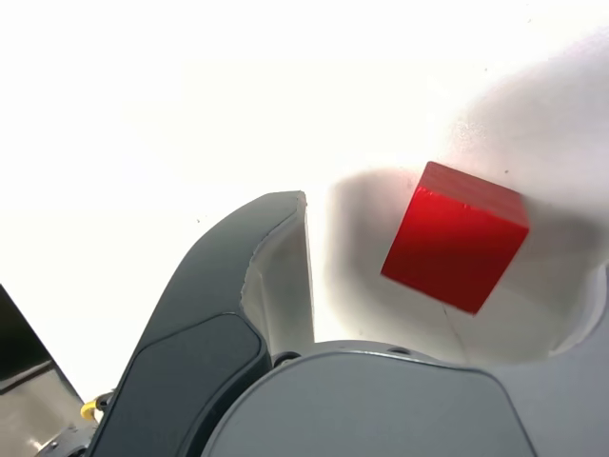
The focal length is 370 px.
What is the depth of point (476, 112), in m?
0.15
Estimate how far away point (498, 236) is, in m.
0.12
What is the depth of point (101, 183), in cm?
25.1
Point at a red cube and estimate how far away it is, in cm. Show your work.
Location: (456, 237)
Edges: (404, 215), (511, 260)
Span in pixels = sqrt((511 - 404)^2 + (260 - 215)^2) = 116 px
True span: about 3.6 cm
Distance = focal length * true span / span in pixels = 370 * 3.6 / 116 = 11.5 cm
